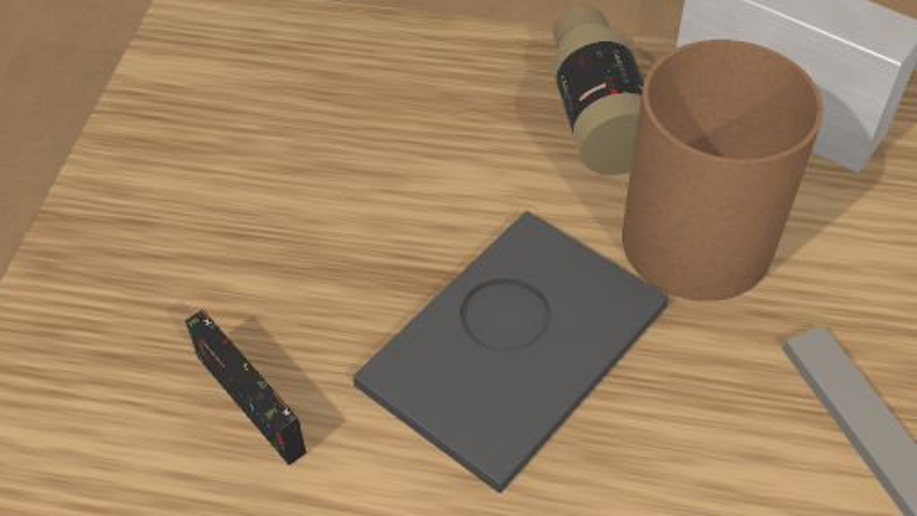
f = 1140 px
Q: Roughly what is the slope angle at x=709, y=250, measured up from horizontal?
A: about 89°
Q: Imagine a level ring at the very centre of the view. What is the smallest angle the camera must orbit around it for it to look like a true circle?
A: about 39°
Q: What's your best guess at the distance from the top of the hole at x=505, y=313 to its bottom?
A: about 0.5 cm
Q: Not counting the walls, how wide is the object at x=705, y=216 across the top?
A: about 7.1 cm
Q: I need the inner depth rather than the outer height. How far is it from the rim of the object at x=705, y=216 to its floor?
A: about 9.1 cm
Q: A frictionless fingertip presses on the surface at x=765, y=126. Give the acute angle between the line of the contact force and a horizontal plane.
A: about 1°
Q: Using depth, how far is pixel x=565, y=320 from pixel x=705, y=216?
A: about 7.9 cm
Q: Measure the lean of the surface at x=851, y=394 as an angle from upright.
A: about 90°
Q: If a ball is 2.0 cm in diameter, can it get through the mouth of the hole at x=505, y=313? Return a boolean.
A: true
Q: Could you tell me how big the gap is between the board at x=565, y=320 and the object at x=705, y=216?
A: about 0.6 cm
